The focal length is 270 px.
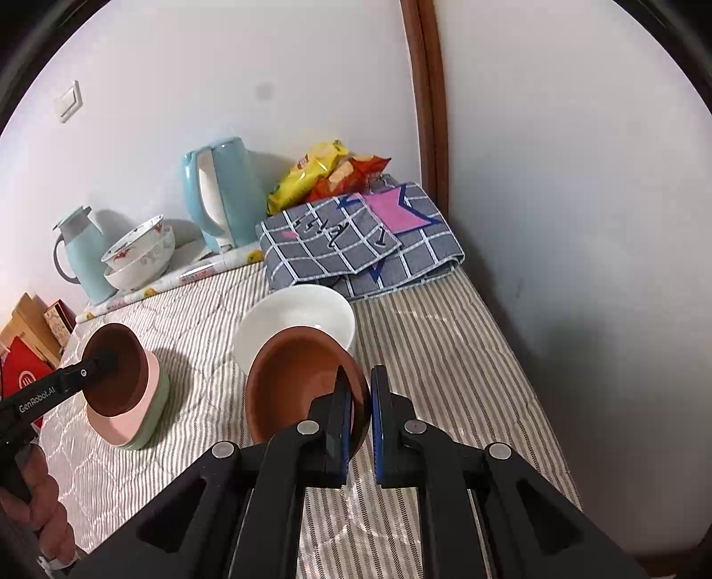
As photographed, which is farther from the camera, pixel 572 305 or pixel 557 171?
pixel 572 305

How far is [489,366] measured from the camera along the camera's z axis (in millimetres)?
264

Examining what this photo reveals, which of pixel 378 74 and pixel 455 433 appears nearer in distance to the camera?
pixel 455 433

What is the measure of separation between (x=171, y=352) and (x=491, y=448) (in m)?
0.411

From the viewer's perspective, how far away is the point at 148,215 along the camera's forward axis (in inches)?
19.54

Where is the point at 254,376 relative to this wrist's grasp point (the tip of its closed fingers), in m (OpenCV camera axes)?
(-0.054, 0.000, -0.003)

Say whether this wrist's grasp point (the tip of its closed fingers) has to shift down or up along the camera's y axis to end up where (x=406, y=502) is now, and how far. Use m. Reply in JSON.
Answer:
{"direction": "down", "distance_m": 0.130}

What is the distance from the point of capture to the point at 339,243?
0.379m

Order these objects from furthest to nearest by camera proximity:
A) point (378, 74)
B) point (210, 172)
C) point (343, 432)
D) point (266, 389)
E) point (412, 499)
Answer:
1. point (378, 74)
2. point (210, 172)
3. point (412, 499)
4. point (266, 389)
5. point (343, 432)

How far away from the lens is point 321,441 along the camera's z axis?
0.247 feet

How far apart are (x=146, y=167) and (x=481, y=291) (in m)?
0.811

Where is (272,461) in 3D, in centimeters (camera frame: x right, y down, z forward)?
(-2.4, 4.2, 6.2)

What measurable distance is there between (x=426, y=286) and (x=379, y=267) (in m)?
0.068

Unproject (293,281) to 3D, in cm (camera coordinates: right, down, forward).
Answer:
(-7.7, -2.5, 30.6)

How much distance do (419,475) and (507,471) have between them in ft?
0.081

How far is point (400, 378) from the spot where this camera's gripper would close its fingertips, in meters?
0.150

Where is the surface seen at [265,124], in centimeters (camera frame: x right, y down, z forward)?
(-19.6, -36.6, 45.0)

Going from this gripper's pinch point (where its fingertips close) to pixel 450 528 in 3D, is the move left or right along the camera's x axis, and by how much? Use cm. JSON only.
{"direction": "right", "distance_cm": 1.8}

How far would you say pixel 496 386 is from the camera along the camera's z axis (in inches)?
9.71

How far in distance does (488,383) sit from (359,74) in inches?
23.02

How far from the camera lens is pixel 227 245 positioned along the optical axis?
437 millimetres

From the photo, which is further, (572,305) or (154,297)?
(154,297)

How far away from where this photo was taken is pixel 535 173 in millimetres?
285

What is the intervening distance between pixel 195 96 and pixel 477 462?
0.666 metres

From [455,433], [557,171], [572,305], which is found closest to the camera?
[455,433]

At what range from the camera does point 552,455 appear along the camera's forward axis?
0.185 metres

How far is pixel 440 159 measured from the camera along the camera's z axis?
0.532 meters
